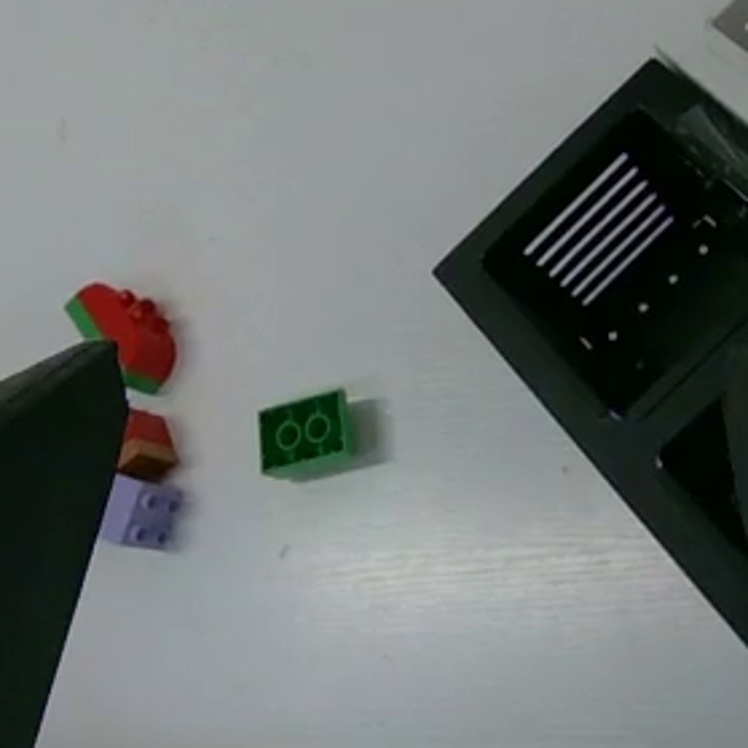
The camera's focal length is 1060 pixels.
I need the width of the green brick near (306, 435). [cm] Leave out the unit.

3.3

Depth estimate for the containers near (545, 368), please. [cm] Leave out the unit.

33.3

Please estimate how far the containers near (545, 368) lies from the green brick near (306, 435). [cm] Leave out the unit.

19.6

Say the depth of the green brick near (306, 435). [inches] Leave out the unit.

19.4

